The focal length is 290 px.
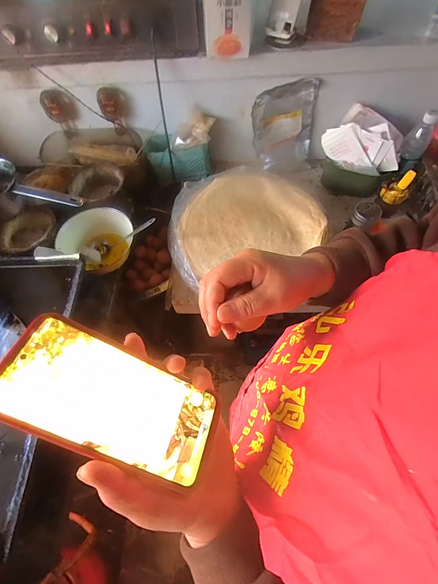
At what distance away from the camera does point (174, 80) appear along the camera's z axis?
0.744m

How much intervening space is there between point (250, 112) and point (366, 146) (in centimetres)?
34.0

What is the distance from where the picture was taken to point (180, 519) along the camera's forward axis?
0.702ft

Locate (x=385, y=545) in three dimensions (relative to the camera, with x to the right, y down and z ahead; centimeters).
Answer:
(8.6, 13.2, 15.6)

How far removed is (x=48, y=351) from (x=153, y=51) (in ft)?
2.662

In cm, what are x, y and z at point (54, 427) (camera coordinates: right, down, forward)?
(-11.1, 9.1, 19.3)

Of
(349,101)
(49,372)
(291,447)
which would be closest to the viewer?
(49,372)

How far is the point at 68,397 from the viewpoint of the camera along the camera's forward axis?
205mm

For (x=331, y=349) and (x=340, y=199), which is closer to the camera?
(x=331, y=349)

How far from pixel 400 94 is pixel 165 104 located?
64.8 centimetres

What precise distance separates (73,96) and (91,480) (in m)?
0.941

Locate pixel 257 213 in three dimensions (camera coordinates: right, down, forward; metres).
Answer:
(0.106, -0.218, 0.809)

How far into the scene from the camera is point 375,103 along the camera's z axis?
0.842 metres

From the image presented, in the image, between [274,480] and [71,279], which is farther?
[71,279]

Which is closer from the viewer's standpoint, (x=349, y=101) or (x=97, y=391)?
(x=97, y=391)

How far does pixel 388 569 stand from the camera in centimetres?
15.0

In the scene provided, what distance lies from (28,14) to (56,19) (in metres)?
0.063

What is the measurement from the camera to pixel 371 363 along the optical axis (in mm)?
213

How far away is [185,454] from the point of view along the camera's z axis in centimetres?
22.4

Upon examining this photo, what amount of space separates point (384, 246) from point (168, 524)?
32.7 centimetres

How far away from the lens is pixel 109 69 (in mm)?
718

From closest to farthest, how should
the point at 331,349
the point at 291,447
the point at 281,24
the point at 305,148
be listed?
the point at 291,447 → the point at 331,349 → the point at 281,24 → the point at 305,148

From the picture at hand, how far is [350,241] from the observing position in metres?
0.331
